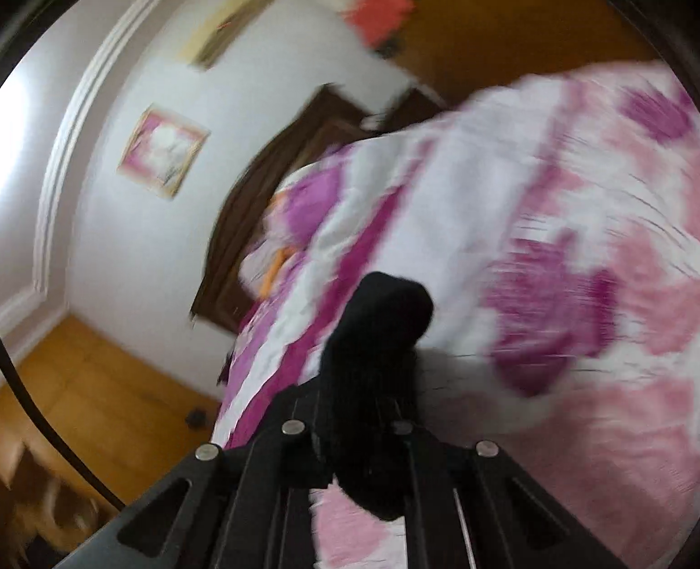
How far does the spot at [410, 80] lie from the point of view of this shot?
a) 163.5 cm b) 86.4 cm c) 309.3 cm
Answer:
a
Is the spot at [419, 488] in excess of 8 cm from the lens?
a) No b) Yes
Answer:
a
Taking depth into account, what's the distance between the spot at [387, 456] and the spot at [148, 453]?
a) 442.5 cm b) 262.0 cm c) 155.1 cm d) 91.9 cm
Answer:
b
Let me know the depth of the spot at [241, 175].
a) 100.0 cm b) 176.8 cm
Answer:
b
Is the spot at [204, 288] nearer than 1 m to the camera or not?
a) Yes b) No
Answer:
b
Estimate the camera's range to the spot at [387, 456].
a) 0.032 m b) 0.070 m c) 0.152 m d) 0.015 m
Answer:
b
